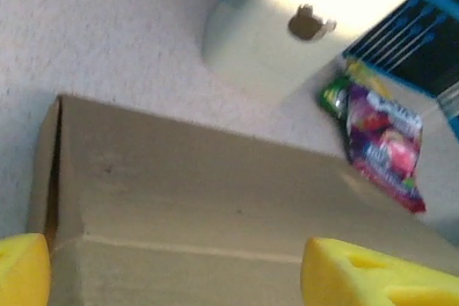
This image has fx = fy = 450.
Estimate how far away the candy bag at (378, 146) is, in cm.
60.0
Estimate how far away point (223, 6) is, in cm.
55.6
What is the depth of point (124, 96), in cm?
43.6
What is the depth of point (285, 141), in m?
0.529
